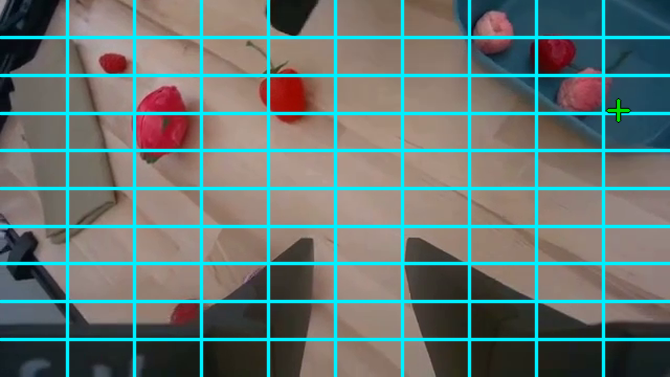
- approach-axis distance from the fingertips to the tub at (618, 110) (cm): 12.2
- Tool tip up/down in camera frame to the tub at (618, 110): up
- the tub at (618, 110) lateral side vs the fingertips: right
